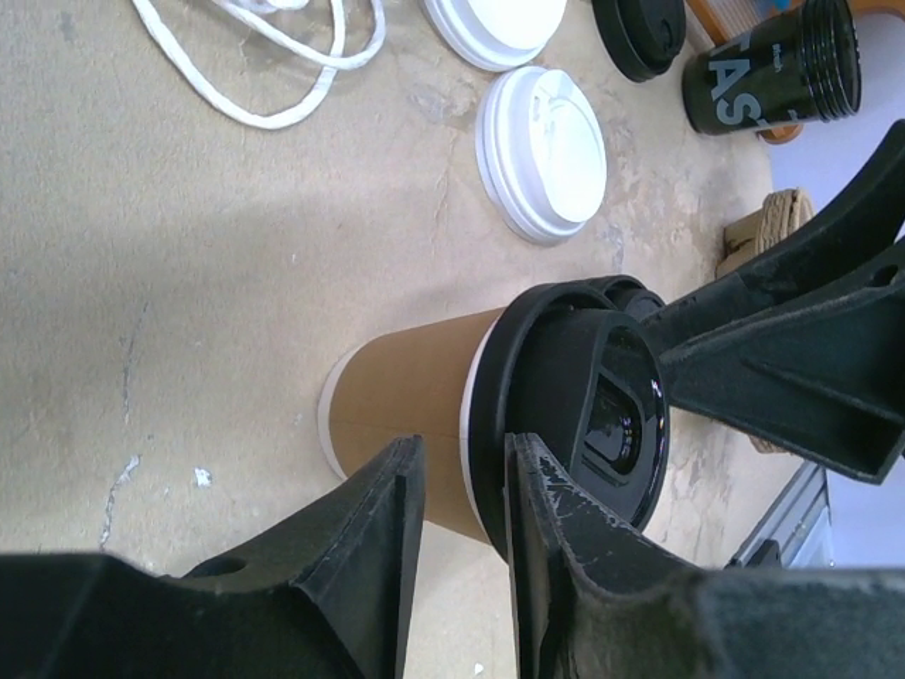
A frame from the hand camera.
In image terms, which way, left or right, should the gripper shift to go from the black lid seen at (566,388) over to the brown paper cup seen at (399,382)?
left
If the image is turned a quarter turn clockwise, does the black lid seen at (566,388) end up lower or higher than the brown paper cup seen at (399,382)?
lower
